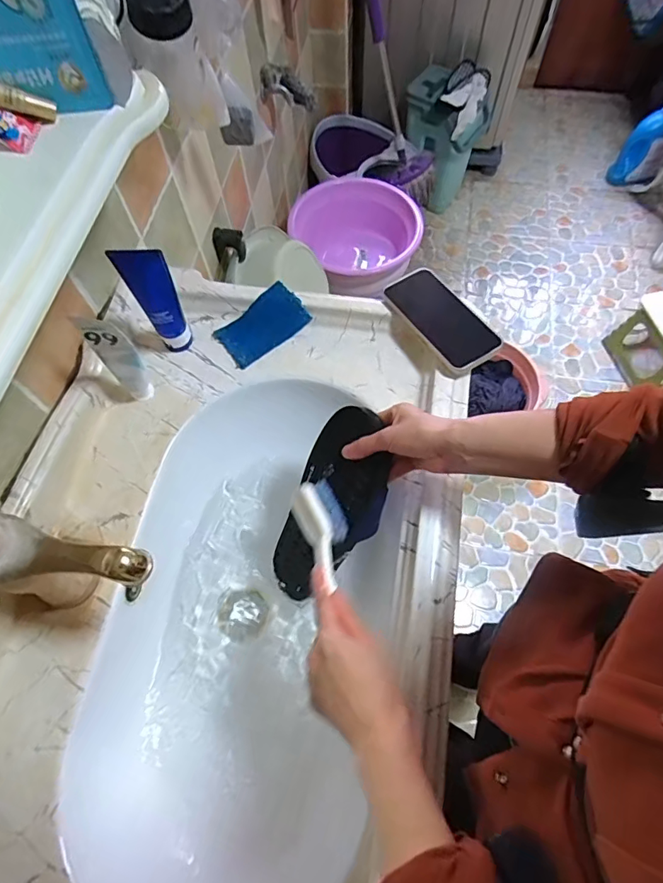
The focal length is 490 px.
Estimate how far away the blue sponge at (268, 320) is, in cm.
64.5
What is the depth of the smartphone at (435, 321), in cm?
61.4
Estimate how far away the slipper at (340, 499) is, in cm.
56.2
